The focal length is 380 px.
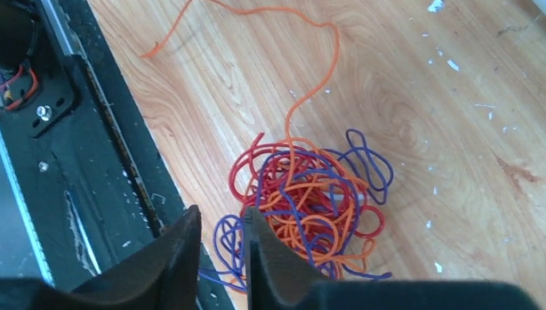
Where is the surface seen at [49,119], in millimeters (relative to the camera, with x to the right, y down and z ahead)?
(-214, -34, 348)

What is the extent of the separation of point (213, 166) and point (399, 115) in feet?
0.45

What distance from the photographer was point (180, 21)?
32.0cm

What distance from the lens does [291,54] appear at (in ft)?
0.94

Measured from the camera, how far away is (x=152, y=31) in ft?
1.08

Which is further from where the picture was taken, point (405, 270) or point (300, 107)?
point (300, 107)

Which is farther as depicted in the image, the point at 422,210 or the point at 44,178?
the point at 44,178

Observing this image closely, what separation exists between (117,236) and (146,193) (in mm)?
44

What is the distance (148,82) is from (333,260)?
21.2 centimetres

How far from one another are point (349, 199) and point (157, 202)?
0.16 meters

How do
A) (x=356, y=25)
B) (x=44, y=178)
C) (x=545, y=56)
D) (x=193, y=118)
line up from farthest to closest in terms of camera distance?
(x=44, y=178) > (x=193, y=118) > (x=356, y=25) > (x=545, y=56)

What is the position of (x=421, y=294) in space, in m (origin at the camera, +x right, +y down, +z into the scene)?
(0.013, 0.012, 0.034)

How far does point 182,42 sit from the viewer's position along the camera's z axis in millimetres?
317

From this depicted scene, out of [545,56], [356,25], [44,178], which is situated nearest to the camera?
[545,56]

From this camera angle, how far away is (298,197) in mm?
243

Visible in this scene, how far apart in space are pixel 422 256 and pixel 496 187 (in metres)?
0.06

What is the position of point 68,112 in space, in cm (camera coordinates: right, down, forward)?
(-19.4, -4.0, 34.6)

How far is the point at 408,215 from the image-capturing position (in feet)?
0.82

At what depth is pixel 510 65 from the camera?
0.789 feet

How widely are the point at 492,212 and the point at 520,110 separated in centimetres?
6.2

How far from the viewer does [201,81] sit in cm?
30.7

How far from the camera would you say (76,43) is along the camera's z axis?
36.8cm
